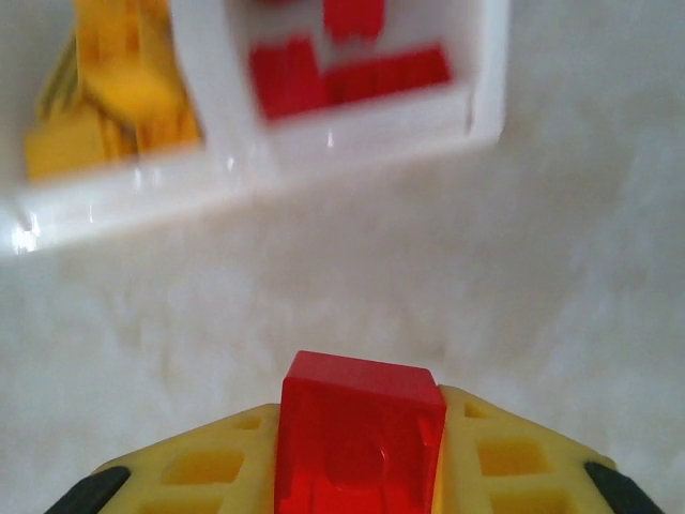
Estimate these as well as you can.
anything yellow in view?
Yes, there is.
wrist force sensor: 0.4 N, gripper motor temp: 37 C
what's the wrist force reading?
The wrist force sensor reads 0.4 N.
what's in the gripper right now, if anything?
A red plastic brick.
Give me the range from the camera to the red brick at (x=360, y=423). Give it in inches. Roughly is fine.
3in
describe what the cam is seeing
A yellow gripper holds a red plastic brick over a pale mottled surface, with a white divided tray of yellow and red bricks at the top left.
